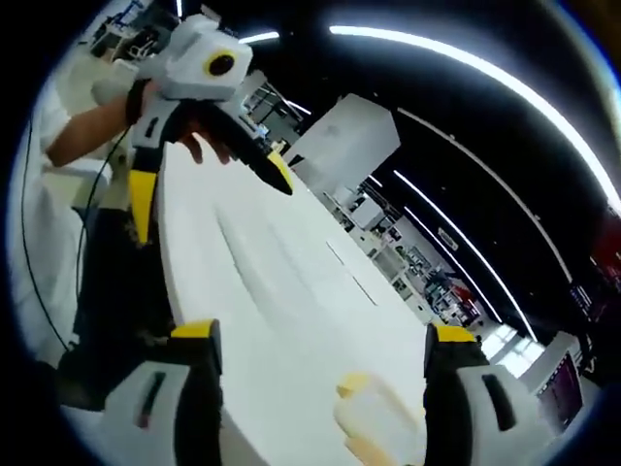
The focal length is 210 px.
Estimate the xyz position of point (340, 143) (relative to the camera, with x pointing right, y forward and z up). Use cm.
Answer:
(31.4, 322.1, 157.5)

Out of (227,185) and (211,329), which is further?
(227,185)

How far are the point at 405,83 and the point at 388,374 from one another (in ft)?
10.900

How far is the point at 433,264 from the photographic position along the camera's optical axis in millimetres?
4505

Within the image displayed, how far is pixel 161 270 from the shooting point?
0.160 metres

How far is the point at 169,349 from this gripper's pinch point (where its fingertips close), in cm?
10.4

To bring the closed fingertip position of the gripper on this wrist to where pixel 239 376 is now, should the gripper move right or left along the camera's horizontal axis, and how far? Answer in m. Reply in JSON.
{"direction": "left", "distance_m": 0.082}

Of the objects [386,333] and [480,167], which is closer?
[386,333]

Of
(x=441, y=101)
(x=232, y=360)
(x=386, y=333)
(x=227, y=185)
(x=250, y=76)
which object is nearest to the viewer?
(x=232, y=360)

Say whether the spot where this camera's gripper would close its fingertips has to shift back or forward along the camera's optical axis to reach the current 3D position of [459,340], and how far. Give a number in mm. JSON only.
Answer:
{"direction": "back", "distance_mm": 55}

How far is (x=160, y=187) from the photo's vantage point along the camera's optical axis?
0.725ft

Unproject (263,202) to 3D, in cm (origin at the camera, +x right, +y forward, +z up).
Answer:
(-15.6, 52.9, 8.9)

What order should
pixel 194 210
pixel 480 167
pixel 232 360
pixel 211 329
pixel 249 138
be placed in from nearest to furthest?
pixel 211 329
pixel 232 360
pixel 249 138
pixel 194 210
pixel 480 167

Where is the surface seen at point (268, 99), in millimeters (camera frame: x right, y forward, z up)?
(-1363, 4248, 3480)

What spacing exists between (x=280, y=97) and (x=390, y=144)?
2.954 metres

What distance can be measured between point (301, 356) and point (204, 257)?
6.52 inches

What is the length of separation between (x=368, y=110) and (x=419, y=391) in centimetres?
394.1

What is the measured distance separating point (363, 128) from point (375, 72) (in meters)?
1.066

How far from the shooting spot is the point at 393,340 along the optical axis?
1.593 ft

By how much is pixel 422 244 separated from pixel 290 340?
5126 mm

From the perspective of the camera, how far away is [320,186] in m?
3.296

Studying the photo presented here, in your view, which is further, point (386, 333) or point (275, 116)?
point (275, 116)

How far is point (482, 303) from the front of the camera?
3.872m

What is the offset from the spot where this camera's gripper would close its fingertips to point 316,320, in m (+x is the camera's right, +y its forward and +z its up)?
(-0.019, 0.175, -0.079)

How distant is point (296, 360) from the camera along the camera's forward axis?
202mm

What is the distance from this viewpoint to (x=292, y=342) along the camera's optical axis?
8.80 inches

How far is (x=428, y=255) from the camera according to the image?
457.4 centimetres
